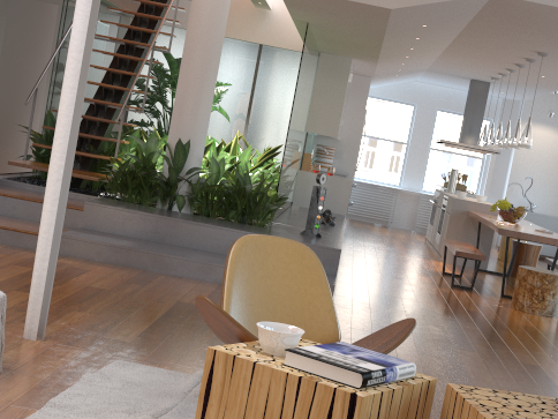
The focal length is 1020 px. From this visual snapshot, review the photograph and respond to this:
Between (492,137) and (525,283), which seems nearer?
(525,283)

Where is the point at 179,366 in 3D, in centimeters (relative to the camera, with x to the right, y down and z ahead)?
(-48, 76, 500)

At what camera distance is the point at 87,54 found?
5.03 m

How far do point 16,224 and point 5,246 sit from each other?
0.36 metres

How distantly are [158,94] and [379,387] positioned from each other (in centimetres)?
994

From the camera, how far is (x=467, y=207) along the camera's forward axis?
41.7ft

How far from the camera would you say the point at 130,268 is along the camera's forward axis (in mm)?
7809

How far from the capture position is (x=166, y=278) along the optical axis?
7612 mm

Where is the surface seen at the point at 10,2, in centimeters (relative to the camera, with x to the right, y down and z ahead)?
(-337, -262, 1357)

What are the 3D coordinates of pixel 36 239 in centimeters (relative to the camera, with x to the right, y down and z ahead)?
(-179, 23, 787)

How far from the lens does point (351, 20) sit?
29.0 feet

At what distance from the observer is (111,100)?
1052 centimetres

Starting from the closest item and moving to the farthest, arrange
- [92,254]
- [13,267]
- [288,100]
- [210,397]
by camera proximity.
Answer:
[210,397]
[13,267]
[92,254]
[288,100]

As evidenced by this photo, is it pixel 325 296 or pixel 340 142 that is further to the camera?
pixel 340 142

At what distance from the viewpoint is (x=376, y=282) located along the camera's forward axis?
31.5ft

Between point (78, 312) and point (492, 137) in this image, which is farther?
point (492, 137)

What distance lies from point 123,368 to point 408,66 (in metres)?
9.60

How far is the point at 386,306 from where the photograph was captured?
8.16 metres

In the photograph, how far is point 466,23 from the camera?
938cm

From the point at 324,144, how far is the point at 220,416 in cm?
1214

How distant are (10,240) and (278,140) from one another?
19.2ft

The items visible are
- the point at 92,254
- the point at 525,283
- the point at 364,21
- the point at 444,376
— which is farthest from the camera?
the point at 525,283

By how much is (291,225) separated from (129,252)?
7.35ft
